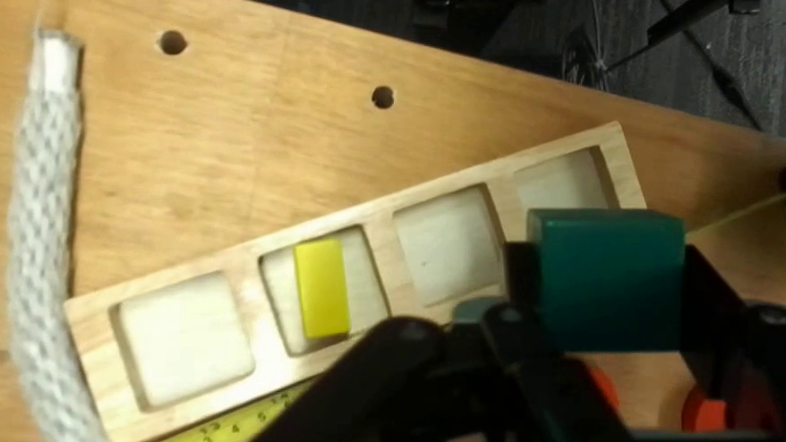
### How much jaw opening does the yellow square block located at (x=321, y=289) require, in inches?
0.6

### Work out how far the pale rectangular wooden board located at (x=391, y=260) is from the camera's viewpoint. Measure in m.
0.245

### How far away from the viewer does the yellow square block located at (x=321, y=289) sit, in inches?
8.7

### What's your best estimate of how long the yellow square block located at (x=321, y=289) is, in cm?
3.3

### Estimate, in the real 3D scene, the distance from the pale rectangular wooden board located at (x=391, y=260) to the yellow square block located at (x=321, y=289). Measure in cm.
3.2

